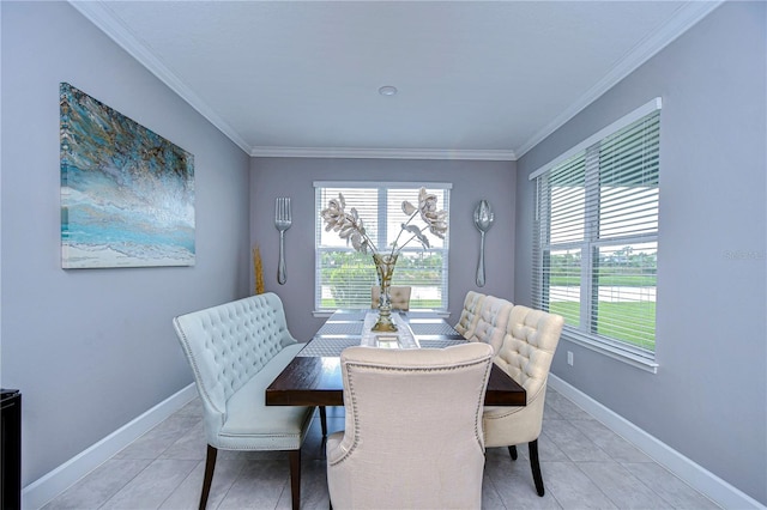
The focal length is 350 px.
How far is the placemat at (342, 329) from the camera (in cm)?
238.9
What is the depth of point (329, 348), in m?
1.928
